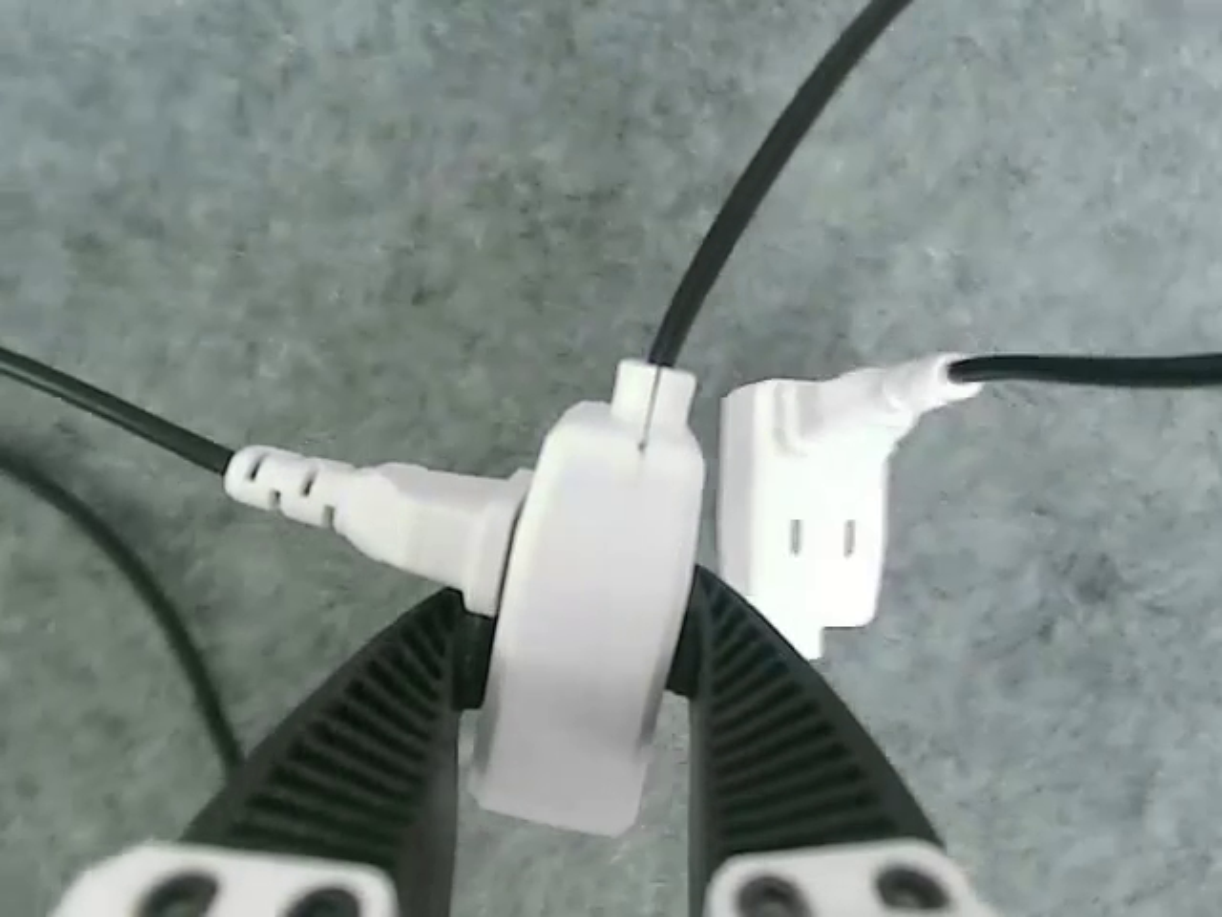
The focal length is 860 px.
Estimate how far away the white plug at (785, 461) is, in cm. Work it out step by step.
Physical span ~ 3.7 cm
Opposite edges: (722, 432), (886, 509)
Span in pixels = sqrt((886 - 722)**2 + (509 - 432)**2) = 181 px
Depth = focal length * physical span / span in pixels = 860 * 3.7 / 181 = 17.6 cm
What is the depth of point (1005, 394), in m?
0.210
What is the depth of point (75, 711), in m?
0.155
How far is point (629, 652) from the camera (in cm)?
11.2
